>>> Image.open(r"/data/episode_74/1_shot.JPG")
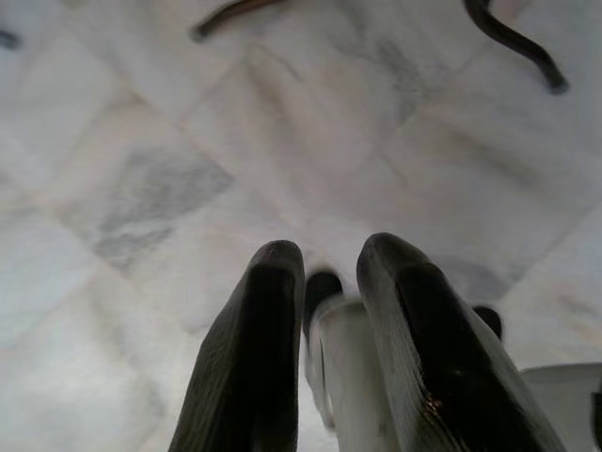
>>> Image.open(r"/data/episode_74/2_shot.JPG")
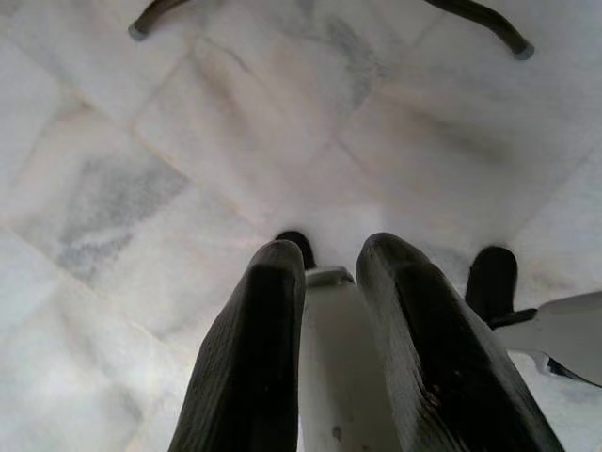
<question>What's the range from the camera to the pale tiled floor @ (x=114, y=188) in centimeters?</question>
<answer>64.8 centimetres</answer>
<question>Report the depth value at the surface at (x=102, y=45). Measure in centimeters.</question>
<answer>64.7 centimetres</answer>
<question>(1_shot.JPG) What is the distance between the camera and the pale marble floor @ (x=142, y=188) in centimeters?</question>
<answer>66.4 centimetres</answer>
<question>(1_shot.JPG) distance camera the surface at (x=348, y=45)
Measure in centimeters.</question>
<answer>68.6 centimetres</answer>
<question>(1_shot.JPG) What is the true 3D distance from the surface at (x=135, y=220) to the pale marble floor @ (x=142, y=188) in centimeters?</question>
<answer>5.5 centimetres</answer>
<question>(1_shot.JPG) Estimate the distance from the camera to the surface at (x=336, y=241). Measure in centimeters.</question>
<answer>65.5 centimetres</answer>
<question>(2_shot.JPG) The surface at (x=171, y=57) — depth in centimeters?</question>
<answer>64.5 centimetres</answer>
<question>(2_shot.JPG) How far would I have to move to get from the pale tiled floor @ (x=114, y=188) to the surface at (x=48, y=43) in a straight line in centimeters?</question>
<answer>27.3 centimetres</answer>
